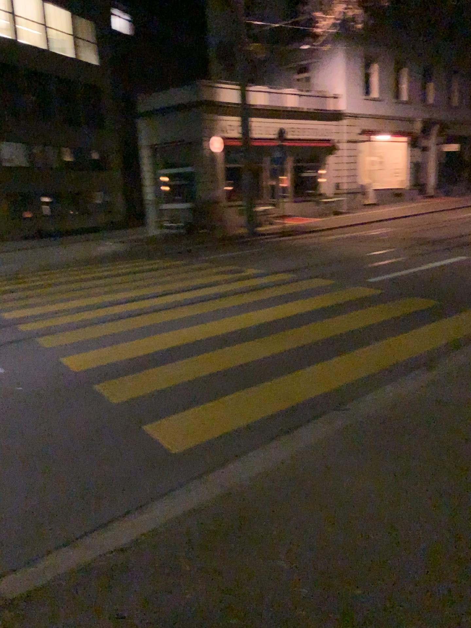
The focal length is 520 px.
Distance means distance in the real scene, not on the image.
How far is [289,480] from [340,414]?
1102 mm

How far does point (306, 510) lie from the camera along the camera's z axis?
280 centimetres

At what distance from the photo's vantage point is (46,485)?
3320 millimetres

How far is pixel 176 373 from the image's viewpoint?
4.97 metres

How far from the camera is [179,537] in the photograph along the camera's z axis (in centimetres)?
266

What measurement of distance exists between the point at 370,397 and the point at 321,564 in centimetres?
218

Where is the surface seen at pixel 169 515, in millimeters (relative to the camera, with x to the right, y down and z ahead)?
(-363, 1157, 2904)

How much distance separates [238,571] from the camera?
7.66ft

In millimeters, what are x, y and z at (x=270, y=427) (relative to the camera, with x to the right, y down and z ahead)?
(270, 913, 3980)

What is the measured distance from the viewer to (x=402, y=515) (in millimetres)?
2689

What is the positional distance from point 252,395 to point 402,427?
131cm

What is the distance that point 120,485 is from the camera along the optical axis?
3.28 m

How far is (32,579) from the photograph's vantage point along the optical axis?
2414 millimetres

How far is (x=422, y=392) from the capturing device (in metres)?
4.33

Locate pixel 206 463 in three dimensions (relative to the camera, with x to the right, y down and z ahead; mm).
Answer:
(-190, 1048, 3494)

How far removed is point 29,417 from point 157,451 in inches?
49.5

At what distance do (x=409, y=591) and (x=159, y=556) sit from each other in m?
1.14
